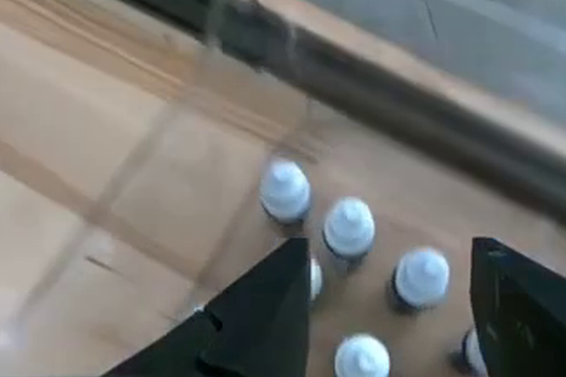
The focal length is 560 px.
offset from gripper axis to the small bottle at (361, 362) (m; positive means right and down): [-0.01, 0.07]
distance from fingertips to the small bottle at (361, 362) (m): 0.08
